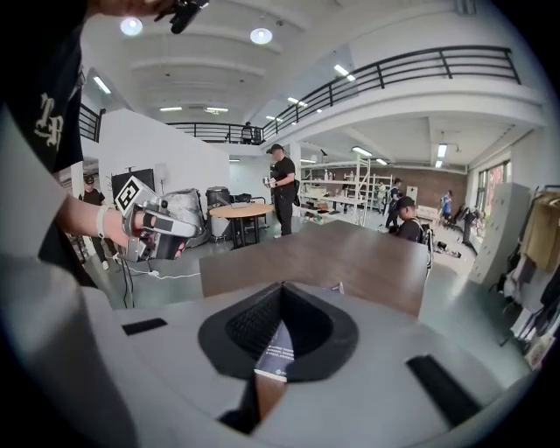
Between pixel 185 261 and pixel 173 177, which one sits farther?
pixel 173 177

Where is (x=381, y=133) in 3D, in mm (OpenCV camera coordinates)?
(2737, -2339, 2708)

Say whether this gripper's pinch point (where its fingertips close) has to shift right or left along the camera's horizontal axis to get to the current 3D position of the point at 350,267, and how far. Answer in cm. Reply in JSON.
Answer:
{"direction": "right", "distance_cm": 32.0}

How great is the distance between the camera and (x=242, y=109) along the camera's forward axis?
6.450m

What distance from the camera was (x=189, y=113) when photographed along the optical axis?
5.368 m

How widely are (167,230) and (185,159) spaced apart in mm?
4084

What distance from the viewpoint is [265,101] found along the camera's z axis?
4937mm

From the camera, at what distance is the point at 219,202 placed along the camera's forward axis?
261.0cm

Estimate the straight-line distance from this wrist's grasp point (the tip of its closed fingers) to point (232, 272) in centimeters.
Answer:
50.4

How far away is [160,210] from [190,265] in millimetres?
2013

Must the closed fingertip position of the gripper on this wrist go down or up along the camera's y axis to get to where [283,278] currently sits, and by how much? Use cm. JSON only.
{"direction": "down", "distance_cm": 18.6}

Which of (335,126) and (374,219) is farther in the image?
(374,219)

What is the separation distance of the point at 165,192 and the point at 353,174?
15.490 ft

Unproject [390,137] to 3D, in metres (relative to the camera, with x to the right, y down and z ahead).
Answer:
(3.120, -2.326, 2.773)

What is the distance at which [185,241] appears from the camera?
236mm

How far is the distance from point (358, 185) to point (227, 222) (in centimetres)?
270.6

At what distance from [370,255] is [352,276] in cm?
24.1

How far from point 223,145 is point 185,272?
4.773 metres

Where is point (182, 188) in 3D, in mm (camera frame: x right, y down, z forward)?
(-2771, -844, 3118)

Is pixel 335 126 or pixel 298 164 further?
pixel 298 164

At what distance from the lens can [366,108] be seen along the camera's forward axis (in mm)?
1727

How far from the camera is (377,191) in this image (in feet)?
16.988

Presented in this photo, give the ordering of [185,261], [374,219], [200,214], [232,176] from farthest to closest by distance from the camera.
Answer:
[232,176] > [374,219] > [200,214] > [185,261]

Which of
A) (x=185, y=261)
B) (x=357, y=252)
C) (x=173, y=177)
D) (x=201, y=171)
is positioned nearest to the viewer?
(x=357, y=252)

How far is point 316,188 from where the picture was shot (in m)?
3.565

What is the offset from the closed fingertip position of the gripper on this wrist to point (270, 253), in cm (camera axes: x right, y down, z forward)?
(-5.2, 13.2, 58.2)

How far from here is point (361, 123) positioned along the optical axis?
2.034m
